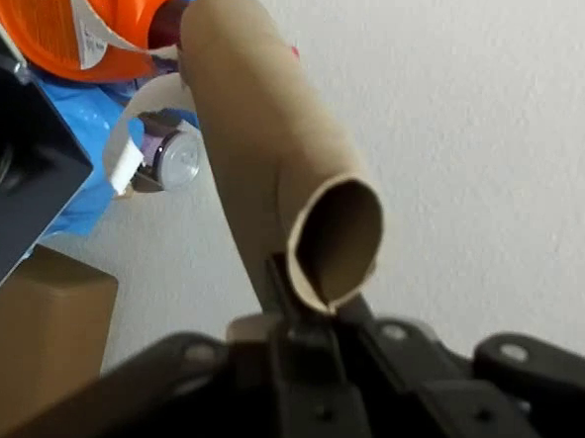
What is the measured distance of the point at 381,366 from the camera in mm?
122

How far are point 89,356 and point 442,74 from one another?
2.185 feet

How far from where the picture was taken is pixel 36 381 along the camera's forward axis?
1031 mm

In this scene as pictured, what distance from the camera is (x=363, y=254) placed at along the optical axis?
14.7 centimetres

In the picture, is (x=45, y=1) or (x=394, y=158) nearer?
(x=45, y=1)

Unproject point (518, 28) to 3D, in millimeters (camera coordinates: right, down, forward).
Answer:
(245, -212, 861)

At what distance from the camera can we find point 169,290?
3.702ft

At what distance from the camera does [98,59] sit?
0.75 metres

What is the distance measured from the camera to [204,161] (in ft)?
3.52

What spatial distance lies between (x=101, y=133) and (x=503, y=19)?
477 mm

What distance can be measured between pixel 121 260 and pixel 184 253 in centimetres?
13.2

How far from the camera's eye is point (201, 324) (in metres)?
1.10

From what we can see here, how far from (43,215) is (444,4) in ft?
1.91

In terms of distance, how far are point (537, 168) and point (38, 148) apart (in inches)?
22.51

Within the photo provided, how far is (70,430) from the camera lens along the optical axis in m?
0.10

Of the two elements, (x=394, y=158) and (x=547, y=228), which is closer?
(x=547, y=228)

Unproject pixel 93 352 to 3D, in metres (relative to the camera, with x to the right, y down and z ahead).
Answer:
(-0.316, 0.214, 1.124)

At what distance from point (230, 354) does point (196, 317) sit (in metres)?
1.00

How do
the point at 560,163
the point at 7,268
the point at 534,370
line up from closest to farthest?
1. the point at 534,370
2. the point at 7,268
3. the point at 560,163

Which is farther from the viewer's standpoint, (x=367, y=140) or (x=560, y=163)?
(x=367, y=140)

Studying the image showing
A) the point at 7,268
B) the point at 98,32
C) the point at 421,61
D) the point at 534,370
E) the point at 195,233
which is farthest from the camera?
the point at 195,233

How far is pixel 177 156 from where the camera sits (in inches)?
40.10

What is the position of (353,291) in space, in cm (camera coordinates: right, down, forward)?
(1.1, 1.4, 14.5)
